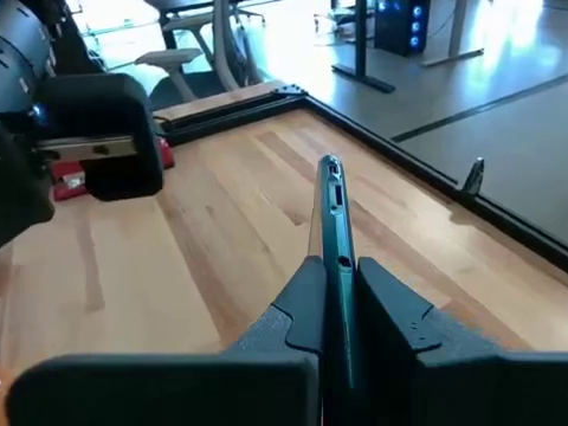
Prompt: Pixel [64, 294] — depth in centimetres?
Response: approx. 44.8cm

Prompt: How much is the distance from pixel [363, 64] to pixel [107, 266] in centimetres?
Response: approx. 300.9cm

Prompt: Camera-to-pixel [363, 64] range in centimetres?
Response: approx. 306.4cm

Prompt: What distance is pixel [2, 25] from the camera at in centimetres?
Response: approx. 21.8cm

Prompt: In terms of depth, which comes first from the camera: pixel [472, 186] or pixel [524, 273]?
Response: pixel [524, 273]

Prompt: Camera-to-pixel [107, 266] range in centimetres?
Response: approx. 47.5cm

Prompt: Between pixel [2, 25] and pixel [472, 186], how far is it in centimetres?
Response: approx. 47.5cm

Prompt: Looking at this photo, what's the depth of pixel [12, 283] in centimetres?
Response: approx. 47.2cm

